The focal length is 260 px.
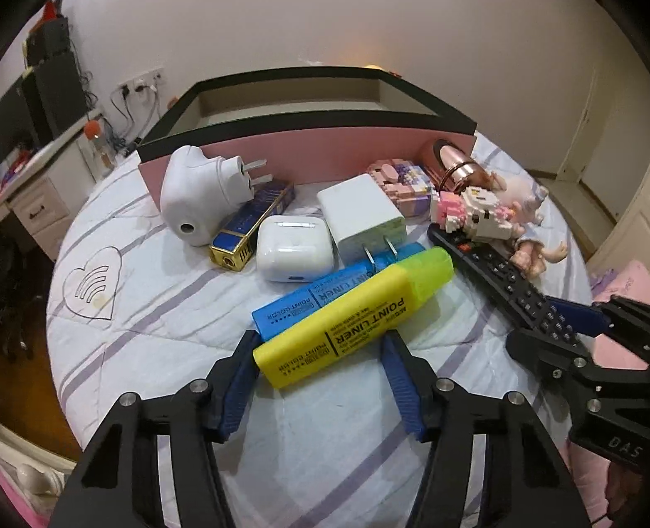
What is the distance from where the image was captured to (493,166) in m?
0.241

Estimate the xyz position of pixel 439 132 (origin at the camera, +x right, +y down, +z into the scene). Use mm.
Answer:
(95, -110, 177)

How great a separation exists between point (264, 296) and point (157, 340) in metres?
0.064

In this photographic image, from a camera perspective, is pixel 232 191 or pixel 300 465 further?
pixel 232 191

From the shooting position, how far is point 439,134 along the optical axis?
0.179 m

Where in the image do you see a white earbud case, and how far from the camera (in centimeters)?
[292, 245], 13.2 centimeters

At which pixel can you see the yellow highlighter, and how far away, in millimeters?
[350,320], 102 millimeters

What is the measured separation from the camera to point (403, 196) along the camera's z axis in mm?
164

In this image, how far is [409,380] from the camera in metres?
0.079

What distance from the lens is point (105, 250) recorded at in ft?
0.471

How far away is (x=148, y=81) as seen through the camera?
70.4 centimetres

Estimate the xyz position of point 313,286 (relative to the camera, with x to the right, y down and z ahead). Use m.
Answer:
(-0.006, 0.011, 0.123)

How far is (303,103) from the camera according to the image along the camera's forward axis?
1.048ft

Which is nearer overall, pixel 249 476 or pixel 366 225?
pixel 249 476

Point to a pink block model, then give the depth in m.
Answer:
(404, 187), 0.166 m

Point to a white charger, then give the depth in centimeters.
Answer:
[363,216], 13.4 centimeters

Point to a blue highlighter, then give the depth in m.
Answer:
(325,291), 0.120 m

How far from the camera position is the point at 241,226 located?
0.145m

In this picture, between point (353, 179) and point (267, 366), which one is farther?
point (353, 179)

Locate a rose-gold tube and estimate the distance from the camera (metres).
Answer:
(454, 162), 0.167 metres

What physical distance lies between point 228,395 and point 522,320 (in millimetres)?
142

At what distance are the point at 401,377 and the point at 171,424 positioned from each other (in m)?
0.080

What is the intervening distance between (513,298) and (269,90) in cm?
38.1
